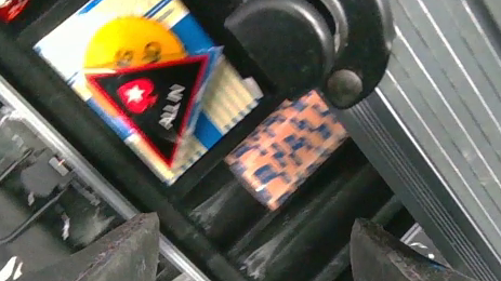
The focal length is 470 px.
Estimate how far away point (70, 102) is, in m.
0.212
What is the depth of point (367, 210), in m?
0.292
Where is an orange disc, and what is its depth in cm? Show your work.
Position in the image: (130, 42)
Endpoints: (87, 47), (173, 34)
Apparent size = sqrt((173 - 87)**2 + (47 - 34)**2) = 87 px
True size ~ 4.1 cm
Distance = focal length * true size / apparent size = 470 * 4.1 / 87 = 22.1 cm
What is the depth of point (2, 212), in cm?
22.6
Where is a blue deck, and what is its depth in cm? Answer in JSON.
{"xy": [60, 36], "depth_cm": 21.4}
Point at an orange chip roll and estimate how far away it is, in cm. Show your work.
Position in the image: (286, 147)
Endpoints: (263, 122), (313, 172)
Apparent size = sqrt((313 - 263)**2 + (172 - 122)**2) = 71 px
True size ~ 3.8 cm
Distance = focal length * true size / apparent size = 470 * 3.8 / 71 = 25.2 cm
